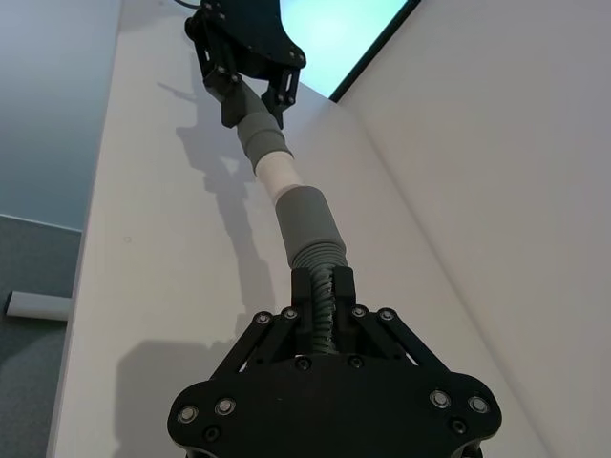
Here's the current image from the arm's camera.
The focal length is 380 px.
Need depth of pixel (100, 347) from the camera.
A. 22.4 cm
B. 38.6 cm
A
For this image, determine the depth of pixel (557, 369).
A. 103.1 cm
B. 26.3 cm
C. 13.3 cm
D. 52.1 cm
D
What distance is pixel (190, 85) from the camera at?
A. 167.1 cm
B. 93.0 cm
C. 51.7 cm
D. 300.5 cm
C
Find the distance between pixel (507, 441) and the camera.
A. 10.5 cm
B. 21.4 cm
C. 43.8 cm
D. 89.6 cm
C
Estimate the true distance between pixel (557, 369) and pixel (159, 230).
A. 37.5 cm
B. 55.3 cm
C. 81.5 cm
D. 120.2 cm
B
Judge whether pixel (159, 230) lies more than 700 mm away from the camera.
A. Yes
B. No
B
